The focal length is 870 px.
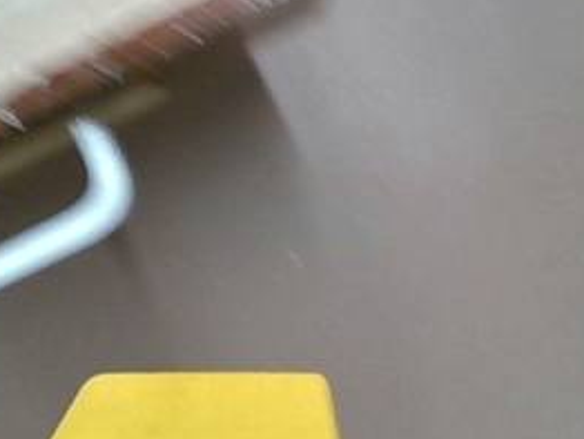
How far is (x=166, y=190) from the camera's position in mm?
409

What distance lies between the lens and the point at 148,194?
1.342 ft

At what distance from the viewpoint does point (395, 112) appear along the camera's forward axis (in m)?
0.412

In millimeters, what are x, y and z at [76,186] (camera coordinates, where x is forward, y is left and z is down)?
(408, 103, -16)

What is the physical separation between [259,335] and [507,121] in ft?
0.508

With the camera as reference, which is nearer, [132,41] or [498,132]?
[132,41]

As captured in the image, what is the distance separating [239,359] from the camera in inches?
16.17

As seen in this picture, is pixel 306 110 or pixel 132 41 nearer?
pixel 132 41

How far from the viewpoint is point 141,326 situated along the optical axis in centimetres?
41.0

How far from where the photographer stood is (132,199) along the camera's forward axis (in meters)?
0.409

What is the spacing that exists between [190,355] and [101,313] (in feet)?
0.155

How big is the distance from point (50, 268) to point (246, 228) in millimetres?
96

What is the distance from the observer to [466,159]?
1.353ft

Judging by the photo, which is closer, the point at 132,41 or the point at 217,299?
the point at 132,41

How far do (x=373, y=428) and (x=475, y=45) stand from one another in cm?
18.8

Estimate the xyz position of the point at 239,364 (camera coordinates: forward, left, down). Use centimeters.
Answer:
(41.1, 2.5, 6.9)

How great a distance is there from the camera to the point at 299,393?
166mm

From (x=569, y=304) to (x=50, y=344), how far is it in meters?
0.249

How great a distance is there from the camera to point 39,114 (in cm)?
22.1

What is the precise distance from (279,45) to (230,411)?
0.280 meters

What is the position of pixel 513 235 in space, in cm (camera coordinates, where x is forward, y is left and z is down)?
(41.3, -10.5, 0.7)
